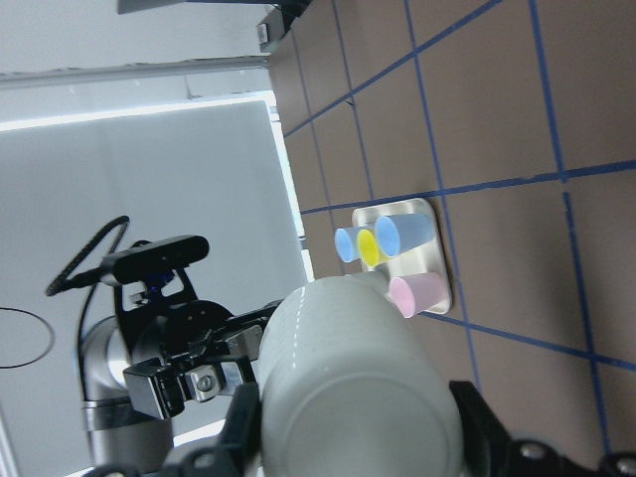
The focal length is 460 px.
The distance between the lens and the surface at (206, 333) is 336 mm.
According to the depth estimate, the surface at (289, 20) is 1209 mm from the camera.
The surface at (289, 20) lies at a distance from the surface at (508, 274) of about 887 mm.
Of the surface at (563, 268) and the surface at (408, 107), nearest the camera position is the surface at (563, 268).
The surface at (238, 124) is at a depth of 2489 mm.
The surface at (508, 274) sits 695 mm from the camera.
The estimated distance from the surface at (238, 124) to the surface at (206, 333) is 2286 mm.
